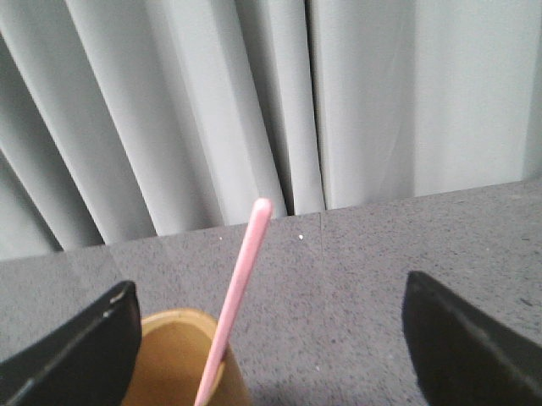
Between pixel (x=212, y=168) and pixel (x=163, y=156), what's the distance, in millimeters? Close to 64 mm.
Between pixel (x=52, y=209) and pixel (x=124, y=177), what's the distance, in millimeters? Close to 108 mm.
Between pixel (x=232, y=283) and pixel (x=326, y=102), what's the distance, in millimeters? Close to 338 mm.
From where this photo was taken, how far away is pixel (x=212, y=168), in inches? Somewhere near 21.7 in.
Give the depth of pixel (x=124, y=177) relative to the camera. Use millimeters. About 574 mm from the camera.
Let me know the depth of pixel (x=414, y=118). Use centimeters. I'd say 51.5 cm.
